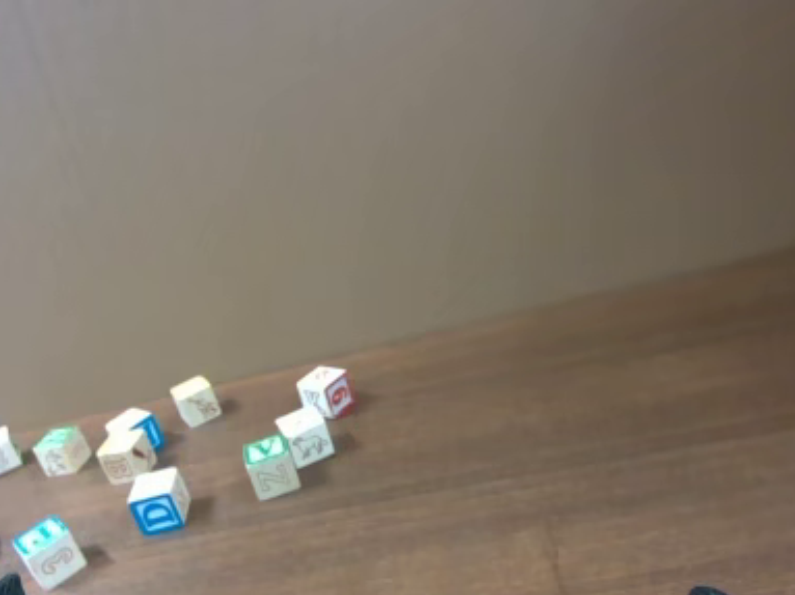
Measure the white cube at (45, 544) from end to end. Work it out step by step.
True size ≈ 3.9 cm
Edge pixels: (33, 526), (66, 577)
Apparent size = √((66 − 33)² + (577 − 526)²) = 61 px
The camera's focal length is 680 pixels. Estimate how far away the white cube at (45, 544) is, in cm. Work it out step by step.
Distance from the camera = focal length × true size ÷ apparent size = 680 × 3.9 ÷ 61 = 43.5 cm
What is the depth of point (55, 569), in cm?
42.6
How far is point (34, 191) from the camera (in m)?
0.574
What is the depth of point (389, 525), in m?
0.400
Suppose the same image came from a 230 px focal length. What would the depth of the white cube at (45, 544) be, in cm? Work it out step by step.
Distance from the camera = focal length × true size ÷ apparent size = 230 × 3.9 ÷ 61 = 14.7 cm
